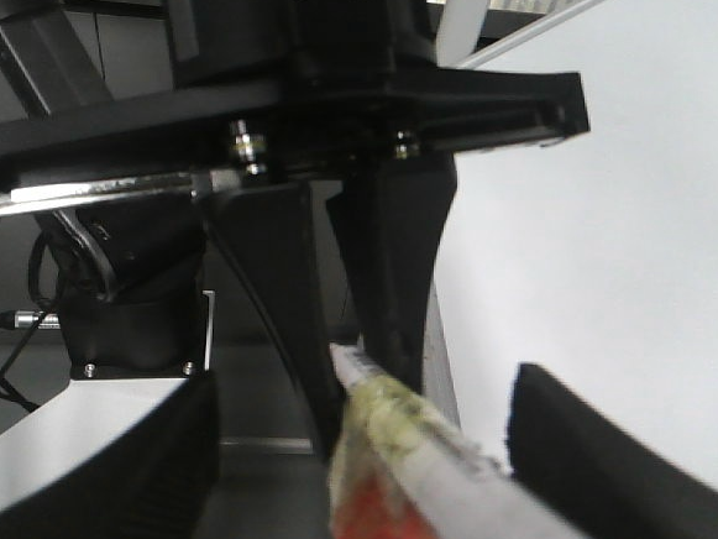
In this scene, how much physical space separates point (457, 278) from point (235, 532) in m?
0.890

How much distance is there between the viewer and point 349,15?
0.413ft

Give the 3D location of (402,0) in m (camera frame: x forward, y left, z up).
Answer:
(0.131, -0.009, 0.059)

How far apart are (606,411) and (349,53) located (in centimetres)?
25.4

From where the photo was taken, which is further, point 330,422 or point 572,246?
point 572,246

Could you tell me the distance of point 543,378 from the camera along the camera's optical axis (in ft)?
0.354

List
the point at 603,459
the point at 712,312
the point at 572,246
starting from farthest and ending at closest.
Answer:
the point at 572,246, the point at 712,312, the point at 603,459

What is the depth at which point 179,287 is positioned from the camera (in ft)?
1.361

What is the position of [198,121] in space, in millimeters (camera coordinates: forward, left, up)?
(127, 34, 31)

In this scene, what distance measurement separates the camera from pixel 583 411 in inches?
3.76

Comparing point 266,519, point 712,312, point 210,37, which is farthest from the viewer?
point 266,519

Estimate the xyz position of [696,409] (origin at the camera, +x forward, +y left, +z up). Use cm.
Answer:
(28.9, -16.0, -6.6)

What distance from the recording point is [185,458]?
0.095m

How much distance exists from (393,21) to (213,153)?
5.1 cm

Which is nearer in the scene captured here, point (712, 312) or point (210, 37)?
point (210, 37)

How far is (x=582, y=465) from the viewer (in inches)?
3.33

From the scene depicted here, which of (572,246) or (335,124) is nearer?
(335,124)

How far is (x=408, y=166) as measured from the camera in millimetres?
148

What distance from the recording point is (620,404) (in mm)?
309

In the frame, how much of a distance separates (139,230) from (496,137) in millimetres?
275

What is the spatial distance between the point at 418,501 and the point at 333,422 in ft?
0.187

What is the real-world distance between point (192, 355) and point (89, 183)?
1.142 feet

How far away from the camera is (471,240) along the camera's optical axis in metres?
0.432
